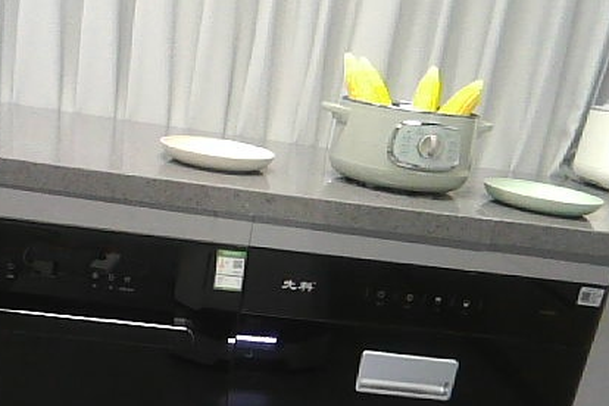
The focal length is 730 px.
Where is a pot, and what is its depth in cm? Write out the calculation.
Pixel: (396, 146)
Edge pixels: (332, 137), (471, 157)
Apparent span = sqrt((471 - 332)^2 + (157 - 137)^2) = 140 px
Actual span ≈ 23.2 cm
Depth = focal length * actual span / apparent span = 730 * 23.2 / 140 = 121.0 cm
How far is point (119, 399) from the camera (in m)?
1.20
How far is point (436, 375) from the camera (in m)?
1.23
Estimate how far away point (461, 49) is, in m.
1.66
